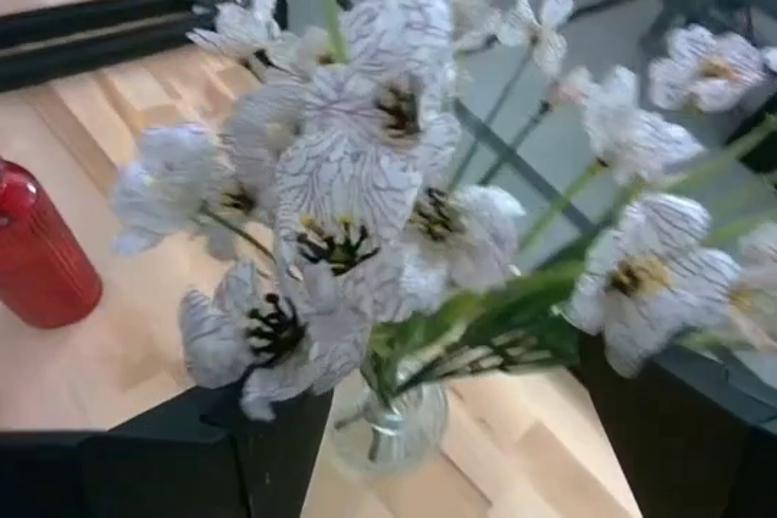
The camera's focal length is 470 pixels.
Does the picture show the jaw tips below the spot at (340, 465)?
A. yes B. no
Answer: B
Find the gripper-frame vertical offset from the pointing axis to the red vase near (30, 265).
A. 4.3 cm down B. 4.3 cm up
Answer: A
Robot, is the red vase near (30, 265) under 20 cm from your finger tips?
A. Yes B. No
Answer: B
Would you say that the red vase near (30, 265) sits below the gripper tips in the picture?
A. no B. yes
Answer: A
